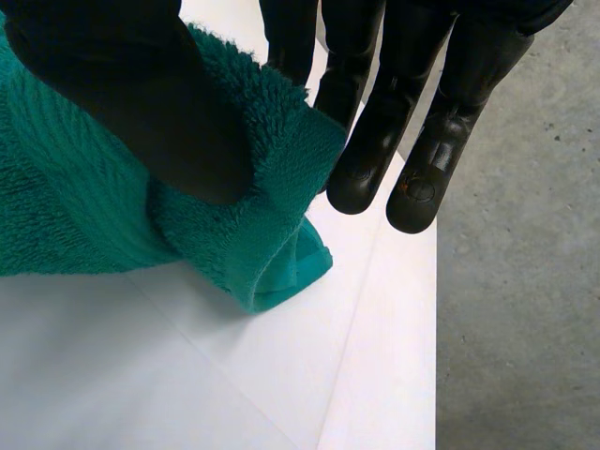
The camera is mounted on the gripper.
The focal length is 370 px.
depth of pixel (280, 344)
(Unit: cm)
Somewhere near 21.6 cm.
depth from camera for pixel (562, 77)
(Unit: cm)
Estimated at 52.3 cm.
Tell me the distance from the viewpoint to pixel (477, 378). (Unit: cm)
Roughly 82.8 cm from the viewpoint.
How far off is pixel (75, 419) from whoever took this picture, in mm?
I'd say 129 mm.
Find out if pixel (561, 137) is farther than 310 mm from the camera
yes
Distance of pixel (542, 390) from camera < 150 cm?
yes
